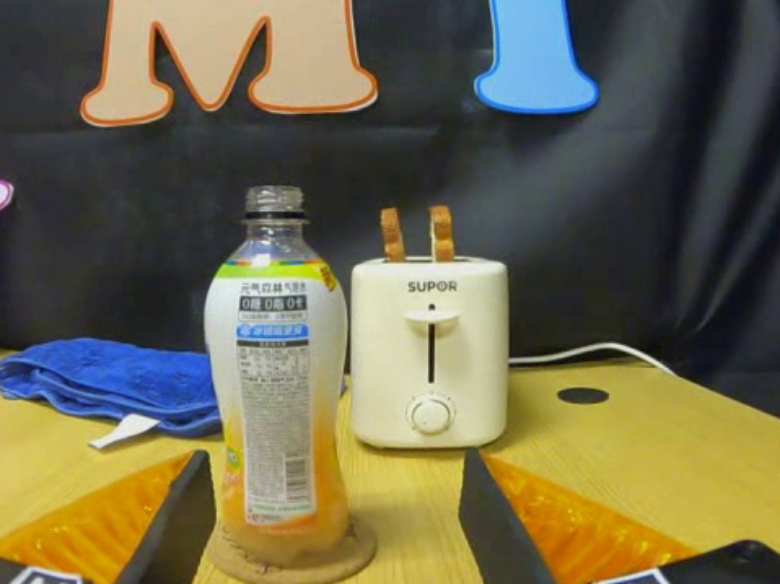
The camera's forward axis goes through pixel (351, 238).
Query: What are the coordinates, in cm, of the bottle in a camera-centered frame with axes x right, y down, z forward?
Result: (-3.2, 3.1, 21.7)
